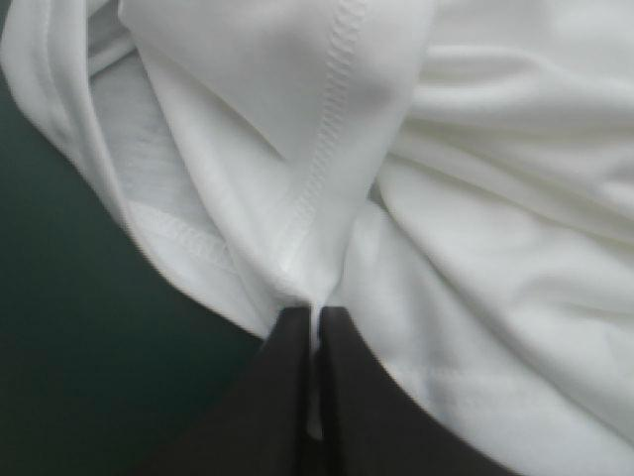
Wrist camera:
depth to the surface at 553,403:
12.1cm
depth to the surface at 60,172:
13.1cm
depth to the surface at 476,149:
12.3cm
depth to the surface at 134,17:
12.1cm
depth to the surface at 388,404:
7.6cm
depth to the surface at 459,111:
11.6cm
